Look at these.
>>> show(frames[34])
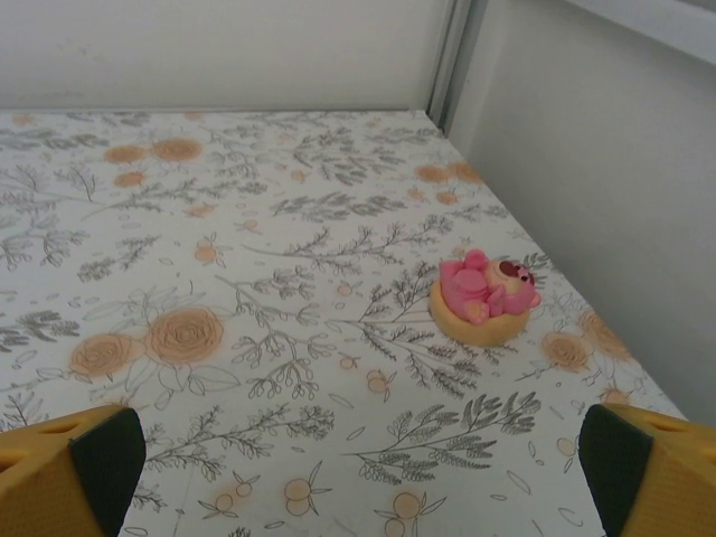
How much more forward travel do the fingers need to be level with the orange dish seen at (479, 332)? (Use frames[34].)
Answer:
143 millimetres
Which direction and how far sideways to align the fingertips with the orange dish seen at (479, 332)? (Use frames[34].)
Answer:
Right 69 millimetres
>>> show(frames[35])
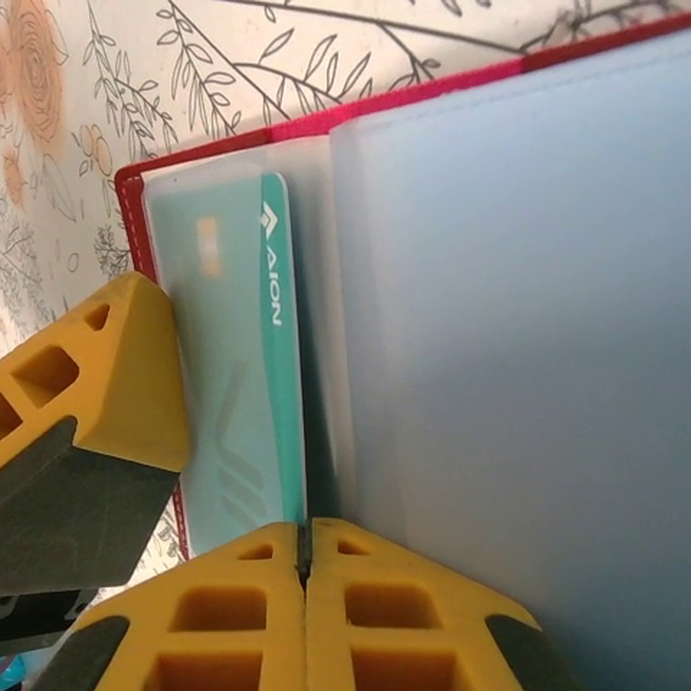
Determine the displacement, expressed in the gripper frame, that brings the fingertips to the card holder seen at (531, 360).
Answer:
Right 25 millimetres, up 43 millimetres, back 14 millimetres
